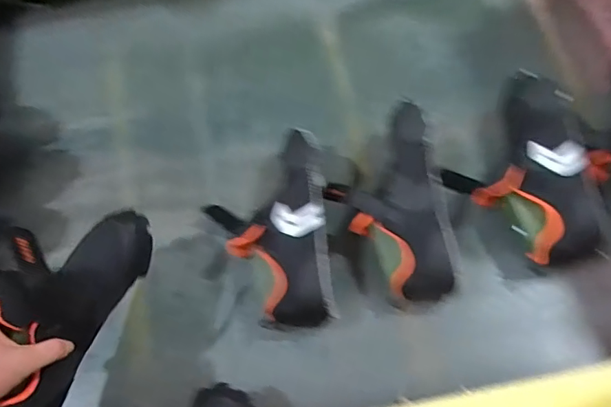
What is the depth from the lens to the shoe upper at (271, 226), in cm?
64.4
